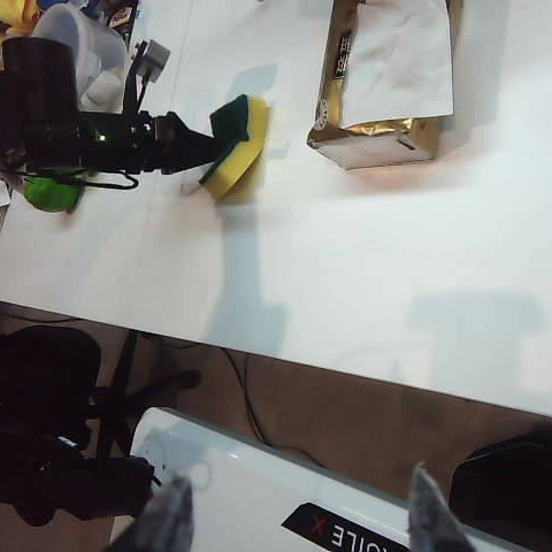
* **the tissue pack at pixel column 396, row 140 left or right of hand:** right
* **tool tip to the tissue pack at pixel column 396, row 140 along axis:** 13 in
